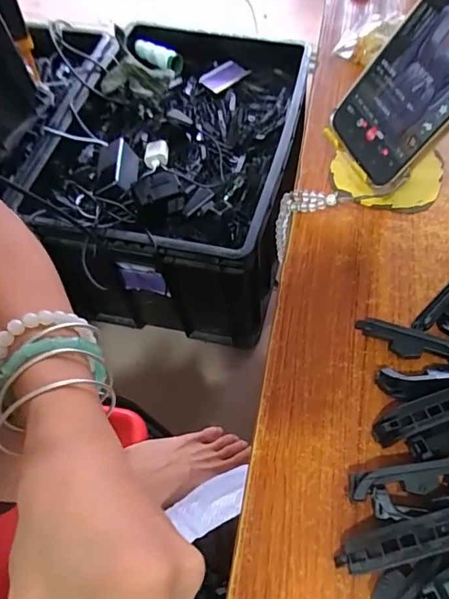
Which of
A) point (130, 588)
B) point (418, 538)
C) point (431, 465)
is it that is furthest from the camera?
point (431, 465)

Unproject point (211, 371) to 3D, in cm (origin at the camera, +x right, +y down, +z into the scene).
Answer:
(-2.4, 15.4, 95.1)

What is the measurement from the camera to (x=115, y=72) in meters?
0.98

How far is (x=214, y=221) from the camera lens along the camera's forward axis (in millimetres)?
810

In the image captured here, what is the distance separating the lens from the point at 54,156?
91.2 cm

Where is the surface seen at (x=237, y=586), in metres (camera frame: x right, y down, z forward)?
(0.007, 0.150, 0.225)

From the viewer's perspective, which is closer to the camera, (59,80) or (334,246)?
(334,246)

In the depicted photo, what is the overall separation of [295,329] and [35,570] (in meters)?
0.20

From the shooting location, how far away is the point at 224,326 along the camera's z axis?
964 mm

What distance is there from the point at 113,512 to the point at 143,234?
0.62m

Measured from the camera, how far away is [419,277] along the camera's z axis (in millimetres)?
325

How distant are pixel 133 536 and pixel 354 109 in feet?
1.05

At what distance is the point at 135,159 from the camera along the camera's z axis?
915 mm

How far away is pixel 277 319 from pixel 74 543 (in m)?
0.19

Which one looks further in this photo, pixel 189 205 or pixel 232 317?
pixel 232 317

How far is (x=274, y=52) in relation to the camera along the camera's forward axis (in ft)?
3.39

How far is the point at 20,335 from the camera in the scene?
9.82 inches

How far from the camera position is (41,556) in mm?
166

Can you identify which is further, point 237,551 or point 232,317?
point 232,317

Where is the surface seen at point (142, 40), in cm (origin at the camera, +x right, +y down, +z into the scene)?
(-17.0, -55.9, 110.1)

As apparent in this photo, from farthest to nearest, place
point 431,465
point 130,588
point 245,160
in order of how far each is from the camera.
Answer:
1. point 245,160
2. point 431,465
3. point 130,588

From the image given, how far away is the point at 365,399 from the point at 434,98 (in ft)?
0.67

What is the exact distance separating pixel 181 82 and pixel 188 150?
7.50 inches
